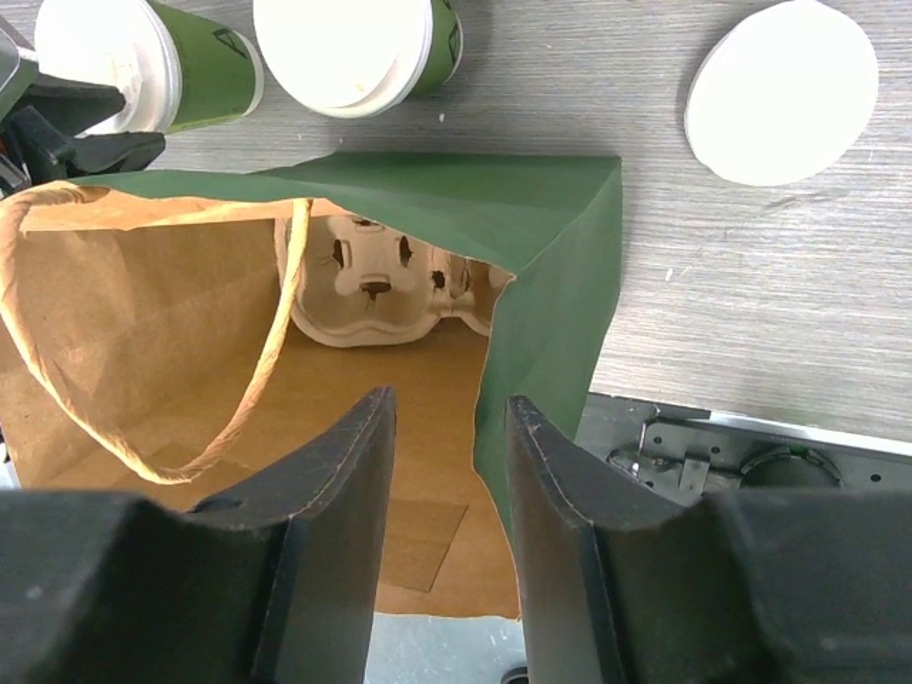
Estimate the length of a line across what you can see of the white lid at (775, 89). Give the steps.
Physical span ≈ 8.6 cm
Edge pixels: (723, 41), (842, 151)
Span in the image = sqrt((842 - 723)^2 + (151 - 41)^2) = 162 px
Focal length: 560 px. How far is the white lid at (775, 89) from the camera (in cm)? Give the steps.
Distance = focal length * physical span / span in the image = 560 * 8.6 / 162 = 29.7 cm
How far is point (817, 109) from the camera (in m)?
0.29
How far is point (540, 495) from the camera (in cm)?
8.6
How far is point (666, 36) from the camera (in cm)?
32.2
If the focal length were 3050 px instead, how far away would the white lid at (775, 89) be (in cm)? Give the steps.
Distance = focal length * physical span / span in the image = 3050 * 8.6 / 162 = 161.9 cm
